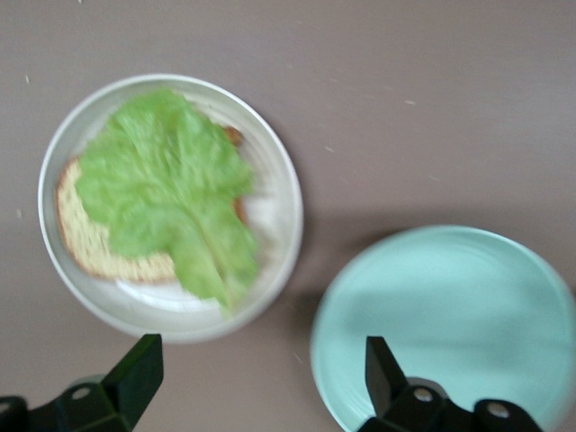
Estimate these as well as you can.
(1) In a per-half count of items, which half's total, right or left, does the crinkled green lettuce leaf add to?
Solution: left
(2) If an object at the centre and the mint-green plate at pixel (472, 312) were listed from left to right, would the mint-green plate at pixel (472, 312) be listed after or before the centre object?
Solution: after
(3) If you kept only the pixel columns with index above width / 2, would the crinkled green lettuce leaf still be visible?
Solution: no
